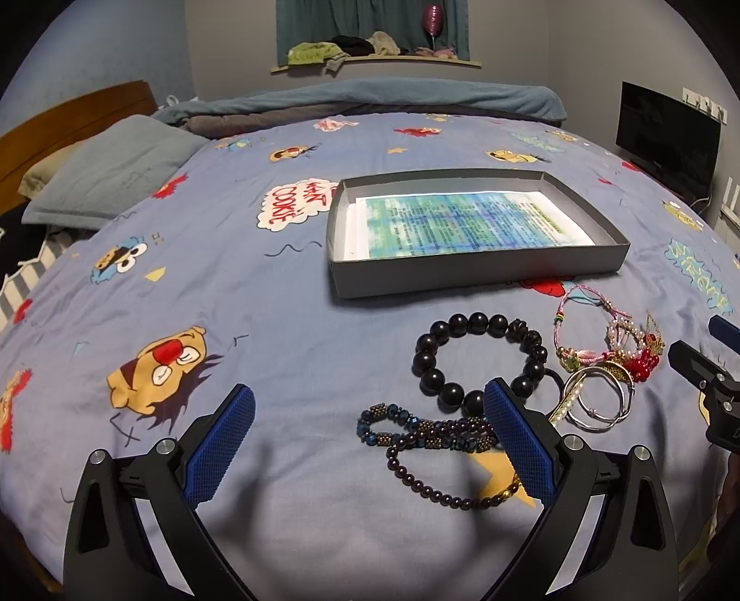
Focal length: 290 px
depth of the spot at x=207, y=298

24.0 centimeters.

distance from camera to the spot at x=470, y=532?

10.0 centimeters.

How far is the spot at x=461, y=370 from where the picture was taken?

17.1 centimeters.

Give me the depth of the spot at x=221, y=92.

154.3 centimeters.

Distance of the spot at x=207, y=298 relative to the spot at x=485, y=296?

24.7 centimeters.

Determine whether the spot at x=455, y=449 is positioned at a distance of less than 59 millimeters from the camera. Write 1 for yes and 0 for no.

0

